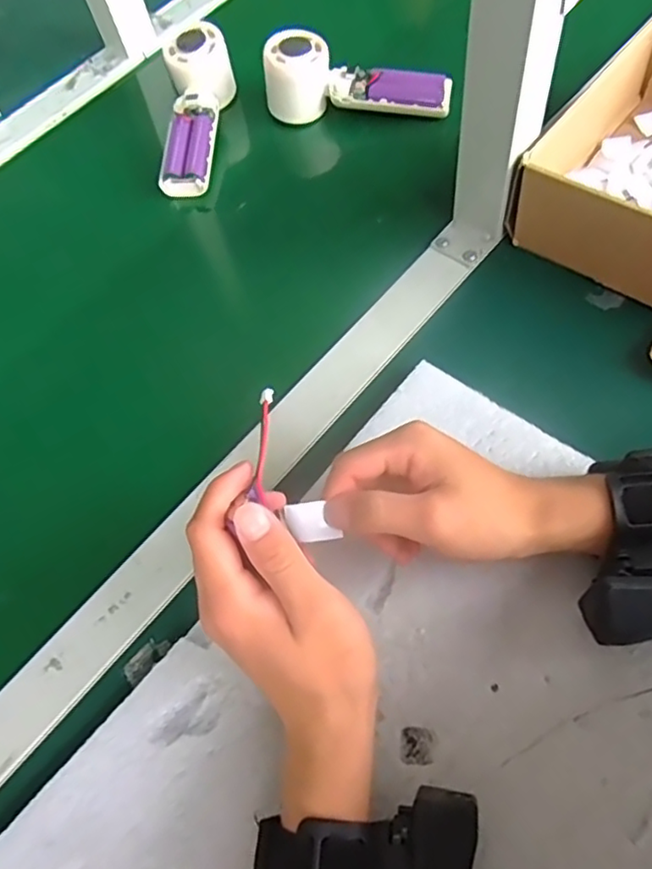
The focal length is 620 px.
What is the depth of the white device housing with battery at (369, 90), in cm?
54.8
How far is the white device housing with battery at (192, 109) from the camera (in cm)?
56.6
